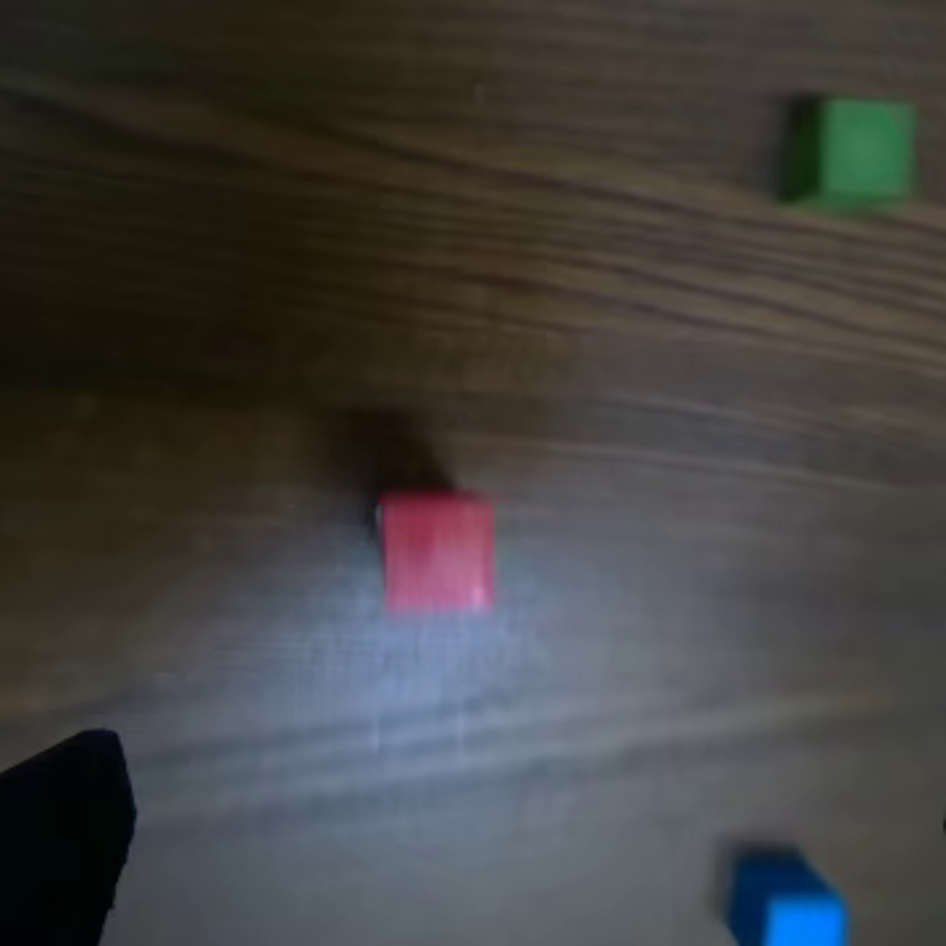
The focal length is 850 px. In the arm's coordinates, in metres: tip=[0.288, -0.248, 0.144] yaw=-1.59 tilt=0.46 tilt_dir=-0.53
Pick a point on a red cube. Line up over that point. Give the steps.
Red cube: pixel (434, 550)
Where the gripper would land: (433, 593)
Error right in the image ≈ 0.000 m
Error up in the image ≈ 0.011 m
Image right, in the arm's axes = (cos(yaw), sin(yaw)) = (cos(-1.59), sin(-1.59)) = (-0.019, -1.000)
Image up, in the arm's axes = (-sin(yaw), cos(yaw)) = (1.000, -0.019)
Move = error right · image right + error up · image up = 0.000 · (-0.019, -1.000) + 0.011 · (1.000, -0.019) = (0.011, 0.000) m
Target = tip + move = (0.288, -0.248) + (0.011, 0.000) = (0.299, -0.248) m
Length of the move = √(0.011² + 0.000²) = 0.011 m
Already lined up (within 0.02 m)? 0.011 < 0.02, so yes
